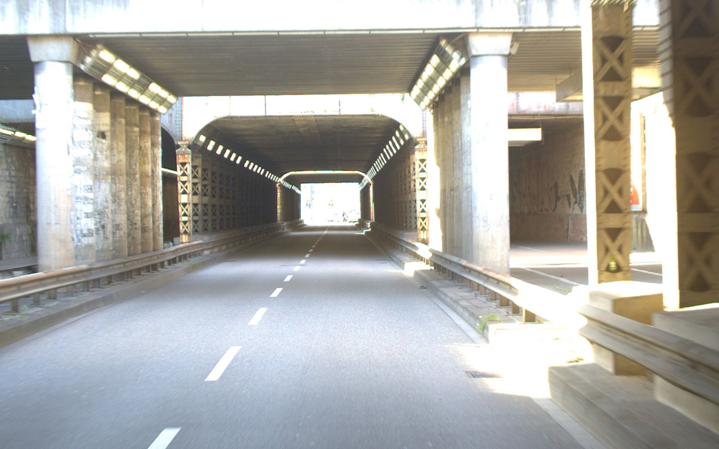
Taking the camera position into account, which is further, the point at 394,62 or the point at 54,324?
the point at 394,62

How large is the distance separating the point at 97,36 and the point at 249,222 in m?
41.8

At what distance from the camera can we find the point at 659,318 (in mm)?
11181

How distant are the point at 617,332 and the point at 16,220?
122 feet

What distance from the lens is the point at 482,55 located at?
81.0 feet

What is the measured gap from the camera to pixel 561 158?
5745 cm

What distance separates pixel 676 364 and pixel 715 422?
1.02m

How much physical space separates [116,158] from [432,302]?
804 centimetres

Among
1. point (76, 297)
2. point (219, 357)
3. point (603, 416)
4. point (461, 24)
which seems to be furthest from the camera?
point (461, 24)

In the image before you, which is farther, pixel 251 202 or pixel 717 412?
pixel 251 202

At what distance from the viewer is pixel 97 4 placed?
23.8 metres

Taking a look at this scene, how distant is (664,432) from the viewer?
8.62 m

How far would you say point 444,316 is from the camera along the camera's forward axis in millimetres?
20711

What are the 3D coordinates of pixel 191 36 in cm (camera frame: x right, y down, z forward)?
(-295, -328, 2395)

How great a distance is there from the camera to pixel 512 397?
12.0 metres

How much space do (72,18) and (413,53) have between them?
23.2 ft

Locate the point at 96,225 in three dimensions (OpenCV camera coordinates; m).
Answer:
(-5.04, 0.02, 26.24)

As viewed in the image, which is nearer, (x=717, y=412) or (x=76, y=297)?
(x=717, y=412)

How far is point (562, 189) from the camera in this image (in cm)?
5747

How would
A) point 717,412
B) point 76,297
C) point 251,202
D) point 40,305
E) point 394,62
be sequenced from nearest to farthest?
1. point 717,412
2. point 40,305
3. point 76,297
4. point 394,62
5. point 251,202

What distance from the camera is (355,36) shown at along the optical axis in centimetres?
2392

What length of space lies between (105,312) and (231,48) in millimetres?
6516

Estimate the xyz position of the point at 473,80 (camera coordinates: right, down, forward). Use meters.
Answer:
(2.34, -2.94, 28.06)
